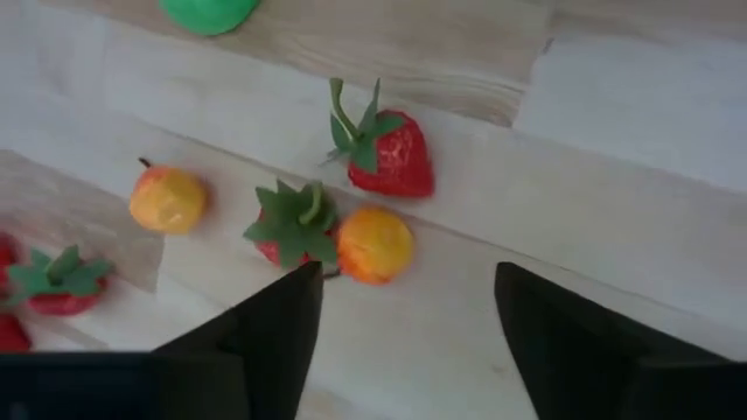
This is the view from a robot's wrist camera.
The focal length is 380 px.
Can you estimate how wide the orange-yellow fruit seen at (x=374, y=244) actually is?
Close to 30 millimeters.

Please identify which of the peach-like fruit seen at (x=167, y=198) and the orange-yellow fruit seen at (x=374, y=244) is nearest the camera.
That's the orange-yellow fruit.

What's the range from the camera to the leafy strawberry?
The camera is 144 millimeters from the leafy strawberry.

